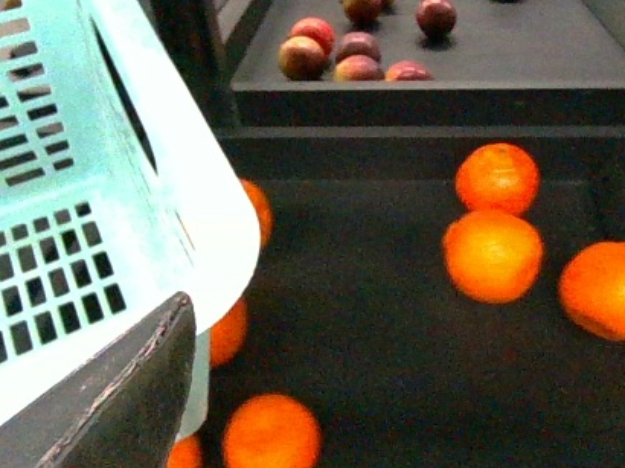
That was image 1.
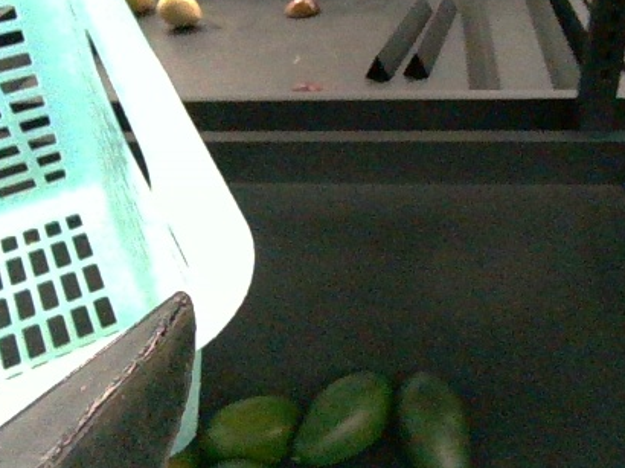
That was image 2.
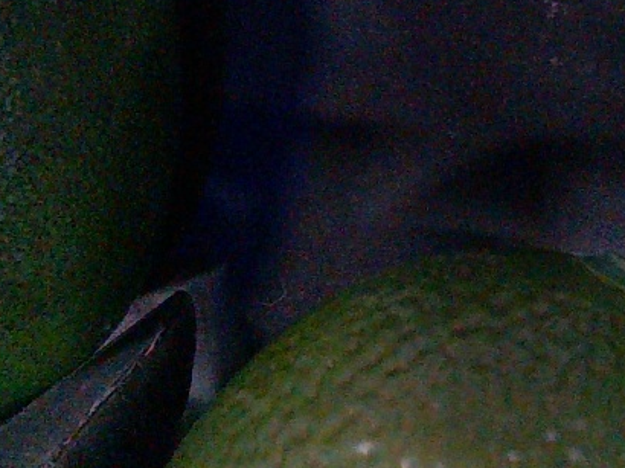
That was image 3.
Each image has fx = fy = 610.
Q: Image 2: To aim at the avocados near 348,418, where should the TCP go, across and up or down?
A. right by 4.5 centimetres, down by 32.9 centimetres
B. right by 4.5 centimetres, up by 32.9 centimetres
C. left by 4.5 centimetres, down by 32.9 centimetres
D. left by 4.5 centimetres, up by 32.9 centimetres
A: C. left by 4.5 centimetres, down by 32.9 centimetres
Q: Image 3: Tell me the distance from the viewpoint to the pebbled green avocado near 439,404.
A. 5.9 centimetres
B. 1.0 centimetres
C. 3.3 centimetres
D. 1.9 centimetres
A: A. 5.9 centimetres
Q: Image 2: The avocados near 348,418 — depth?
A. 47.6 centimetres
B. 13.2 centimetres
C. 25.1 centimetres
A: A. 47.6 centimetres
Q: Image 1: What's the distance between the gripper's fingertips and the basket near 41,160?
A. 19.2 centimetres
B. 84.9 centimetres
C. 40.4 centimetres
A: C. 40.4 centimetres
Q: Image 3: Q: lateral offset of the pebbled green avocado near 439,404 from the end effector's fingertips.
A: left by 0.3 centimetres
